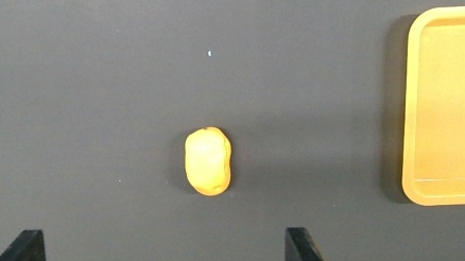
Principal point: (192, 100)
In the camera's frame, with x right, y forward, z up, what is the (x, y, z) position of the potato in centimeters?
(2.1, 54.3, -8.0)

